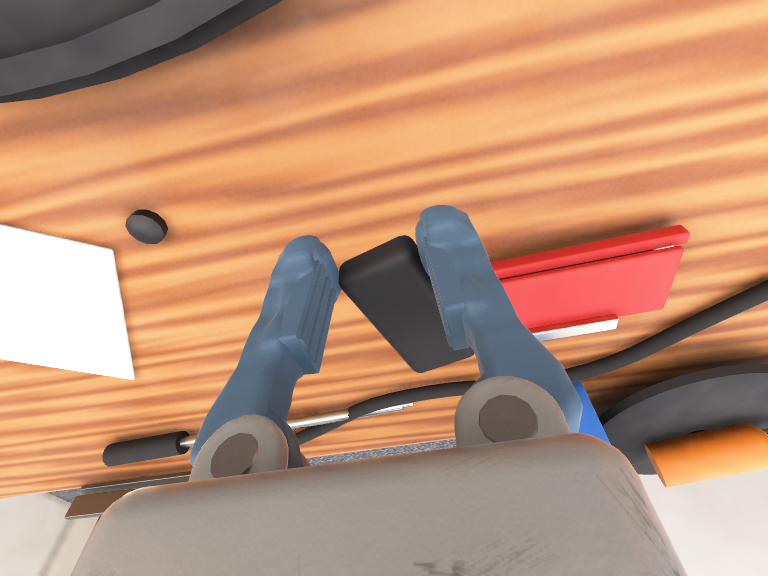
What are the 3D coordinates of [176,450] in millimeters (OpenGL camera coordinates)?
(-198, -155, -361)

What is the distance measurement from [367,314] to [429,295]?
2.2cm

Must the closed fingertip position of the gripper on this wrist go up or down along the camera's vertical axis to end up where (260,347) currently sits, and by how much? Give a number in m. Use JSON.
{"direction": "down", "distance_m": 0.026}

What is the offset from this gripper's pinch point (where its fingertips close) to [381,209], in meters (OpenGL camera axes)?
(0.001, 0.033, -0.091)

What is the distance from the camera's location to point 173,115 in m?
0.18

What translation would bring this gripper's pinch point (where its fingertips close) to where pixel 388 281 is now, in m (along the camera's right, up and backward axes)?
(0.004, -0.010, 0.004)

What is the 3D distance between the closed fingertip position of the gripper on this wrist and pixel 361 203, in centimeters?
9.6

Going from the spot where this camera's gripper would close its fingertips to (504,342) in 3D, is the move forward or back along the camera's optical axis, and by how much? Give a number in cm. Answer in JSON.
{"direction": "back", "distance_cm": 4.6}

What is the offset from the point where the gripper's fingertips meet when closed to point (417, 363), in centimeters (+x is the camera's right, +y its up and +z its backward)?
(1.5, -4.1, -2.5)

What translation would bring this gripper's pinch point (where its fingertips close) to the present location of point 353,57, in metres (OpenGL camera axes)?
(-0.011, 0.088, -0.041)

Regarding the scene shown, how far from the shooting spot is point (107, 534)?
0.164 ft

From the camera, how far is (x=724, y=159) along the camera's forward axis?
0.647 ft

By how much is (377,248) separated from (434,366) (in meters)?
0.06

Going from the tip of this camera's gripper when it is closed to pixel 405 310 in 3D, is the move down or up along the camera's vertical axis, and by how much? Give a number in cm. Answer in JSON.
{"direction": "down", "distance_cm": 1.9}

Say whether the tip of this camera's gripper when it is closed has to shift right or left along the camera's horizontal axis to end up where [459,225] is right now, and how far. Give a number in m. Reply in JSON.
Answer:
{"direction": "right", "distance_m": 0.023}

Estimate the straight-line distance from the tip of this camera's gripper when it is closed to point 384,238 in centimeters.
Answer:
10.6

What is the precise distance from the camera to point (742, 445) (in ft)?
0.99

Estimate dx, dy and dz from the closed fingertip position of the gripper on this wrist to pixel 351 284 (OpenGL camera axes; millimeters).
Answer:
(-8, -11, 3)

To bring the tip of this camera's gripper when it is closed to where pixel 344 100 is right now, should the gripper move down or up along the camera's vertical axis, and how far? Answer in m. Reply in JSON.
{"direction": "up", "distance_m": 0.075}

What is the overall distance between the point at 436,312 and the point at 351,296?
0.096 feet
